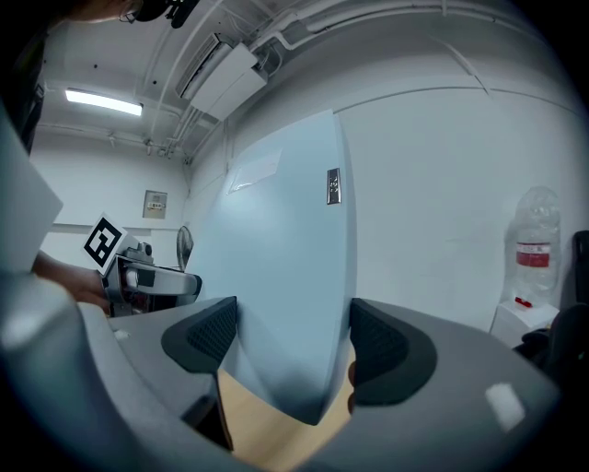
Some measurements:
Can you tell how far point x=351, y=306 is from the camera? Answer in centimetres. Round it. 8 centimetres
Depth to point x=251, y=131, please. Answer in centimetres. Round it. 162 centimetres
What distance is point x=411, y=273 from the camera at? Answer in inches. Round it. 25 inches
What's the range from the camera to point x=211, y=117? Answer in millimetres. 1953 millimetres
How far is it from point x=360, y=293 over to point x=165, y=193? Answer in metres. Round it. 4.45 metres
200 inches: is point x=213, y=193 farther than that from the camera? No
